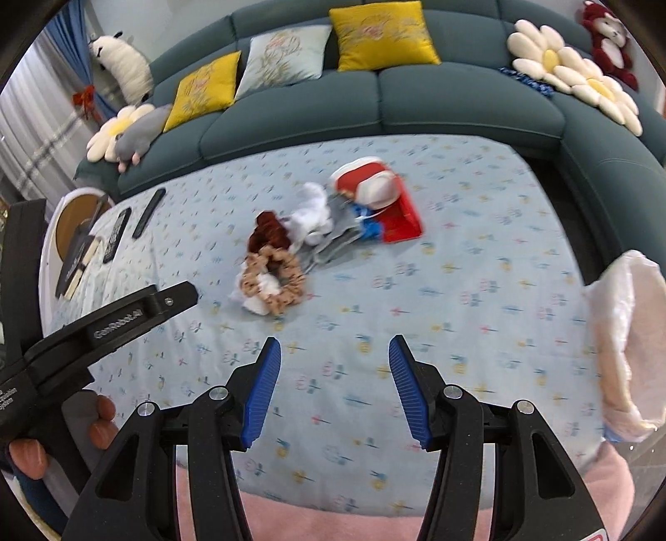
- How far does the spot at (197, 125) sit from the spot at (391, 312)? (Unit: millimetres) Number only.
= 1167
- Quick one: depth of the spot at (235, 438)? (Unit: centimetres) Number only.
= 6.4
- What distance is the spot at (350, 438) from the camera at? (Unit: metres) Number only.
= 0.207
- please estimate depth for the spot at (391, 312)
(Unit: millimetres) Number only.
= 261
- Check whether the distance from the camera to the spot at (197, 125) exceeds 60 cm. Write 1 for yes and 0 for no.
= 1
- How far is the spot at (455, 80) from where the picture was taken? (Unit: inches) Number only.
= 24.6
